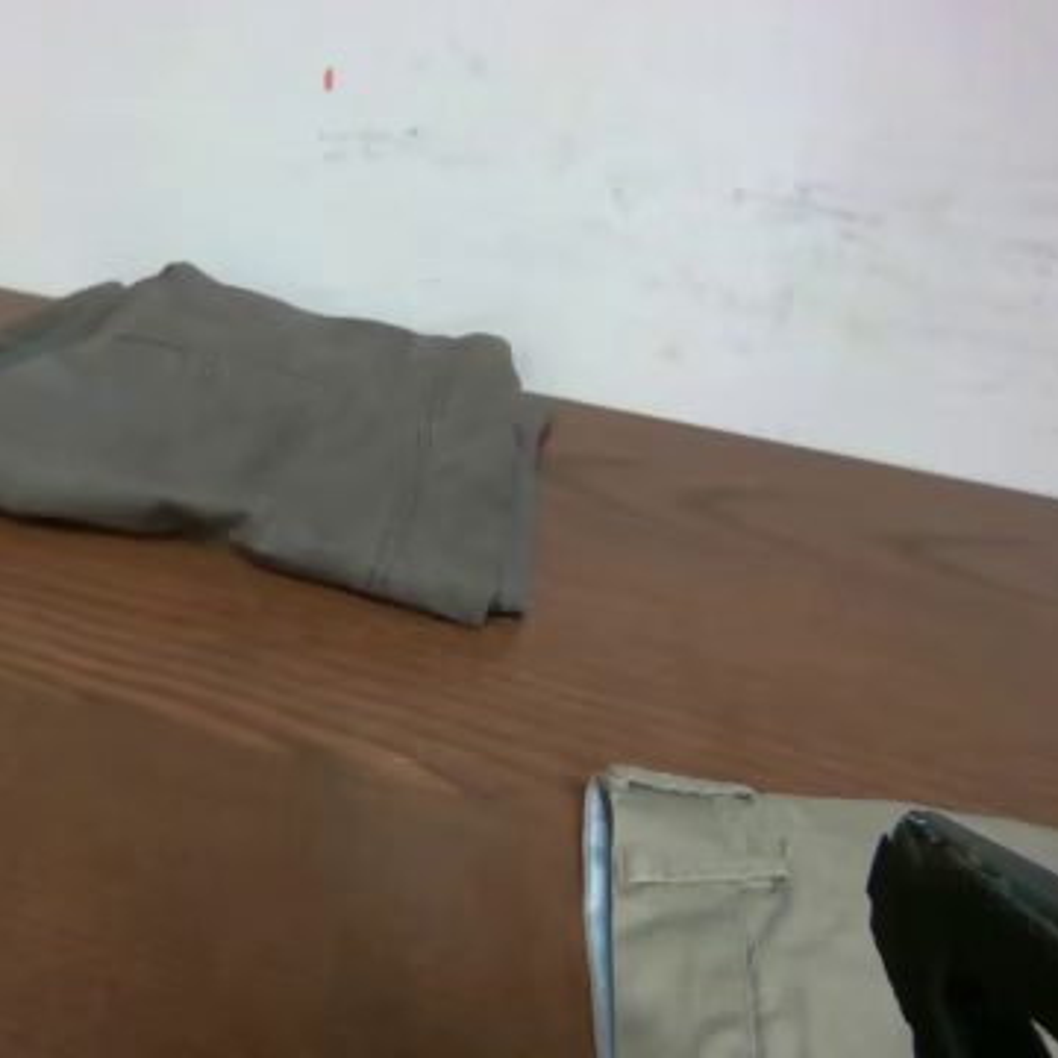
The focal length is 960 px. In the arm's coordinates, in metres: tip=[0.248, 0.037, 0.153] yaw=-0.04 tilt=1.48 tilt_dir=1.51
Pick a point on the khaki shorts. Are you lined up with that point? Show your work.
Khaki shorts: at (771, 894)
Going straight down, the gripper lands: below the image
Offset right in the image ≈ 0.122 m
Offset up in the image ≈ 0.112 m
Image right, in the arm's axes = (cos(yaw), sin(yaw)) = (cos(-0.04), sin(-0.04)) = (0.999, -0.040)
Image up, in the arm's axes = (-sin(yaw), cos(yaw)) = (0.040, 0.999)
Move = offset right × image right + offset up × image up = 0.122 × (0.999, -0.040) + 0.112 × (0.040, 0.999) = (0.126, 0.107) m
New position = tip + move = (0.248, 0.037) + (0.126, 0.107) = (0.374, 0.144) m
Length of the move = √(0.126² + 0.107²) = 0.165 m
Lined up (within 0.02 m)? 0.165 ≥ 0.02, so no
